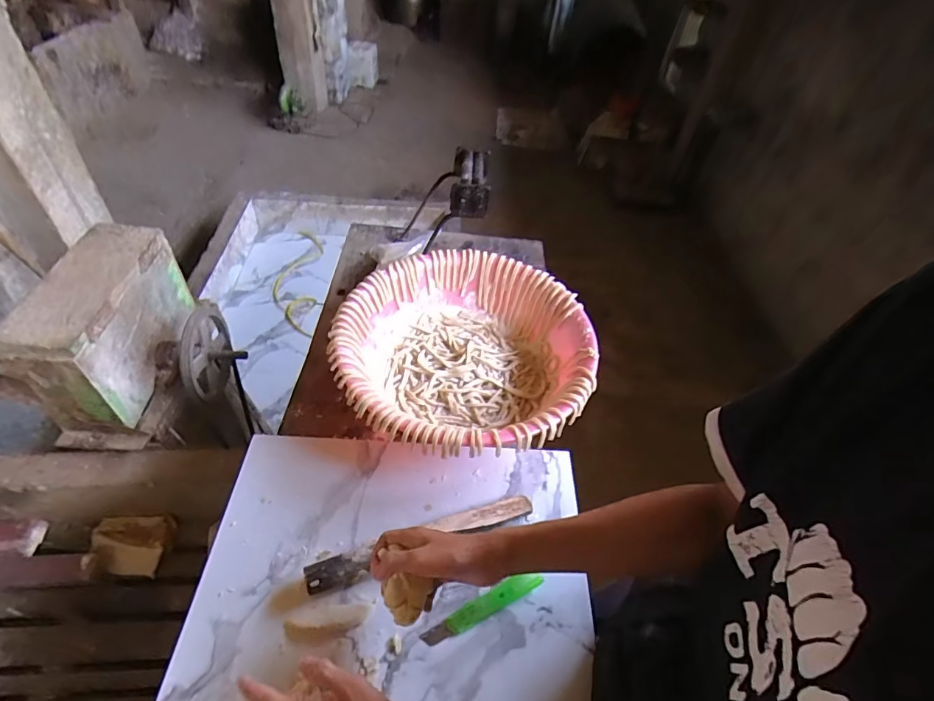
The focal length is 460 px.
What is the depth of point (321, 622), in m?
0.55
